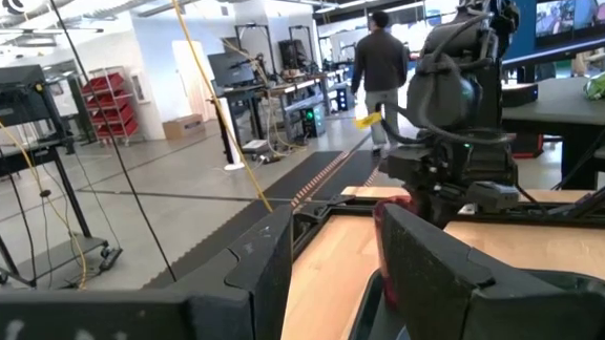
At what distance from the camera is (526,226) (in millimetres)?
688

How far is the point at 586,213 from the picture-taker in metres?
0.65

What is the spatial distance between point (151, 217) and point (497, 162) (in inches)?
131.16

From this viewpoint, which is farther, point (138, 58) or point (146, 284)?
point (138, 58)

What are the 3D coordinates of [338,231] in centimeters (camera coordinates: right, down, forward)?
(8.5, 14.4, 79.8)

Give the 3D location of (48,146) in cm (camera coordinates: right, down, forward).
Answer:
(-174.7, -16.3, 234.6)

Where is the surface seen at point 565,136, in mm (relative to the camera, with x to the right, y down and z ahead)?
(691, -87, 869)

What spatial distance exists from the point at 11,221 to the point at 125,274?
6.646ft

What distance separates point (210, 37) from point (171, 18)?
84.4 centimetres

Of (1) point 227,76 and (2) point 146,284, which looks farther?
(1) point 227,76

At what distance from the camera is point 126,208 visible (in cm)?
358.2

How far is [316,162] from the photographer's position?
401.9 cm

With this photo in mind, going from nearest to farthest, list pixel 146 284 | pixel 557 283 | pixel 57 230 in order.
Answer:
pixel 557 283
pixel 146 284
pixel 57 230

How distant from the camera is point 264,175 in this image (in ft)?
12.57

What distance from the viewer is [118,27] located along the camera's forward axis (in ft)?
18.39

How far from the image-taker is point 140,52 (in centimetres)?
571.2

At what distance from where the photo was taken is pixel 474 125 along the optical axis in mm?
375

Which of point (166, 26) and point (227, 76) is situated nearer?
point (227, 76)

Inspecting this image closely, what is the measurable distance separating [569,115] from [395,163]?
2.410ft

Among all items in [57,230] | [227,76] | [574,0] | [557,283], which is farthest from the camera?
[227,76]

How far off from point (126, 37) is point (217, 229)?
453.2cm

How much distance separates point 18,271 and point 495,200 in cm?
304.1

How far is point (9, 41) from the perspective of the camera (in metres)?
4.82
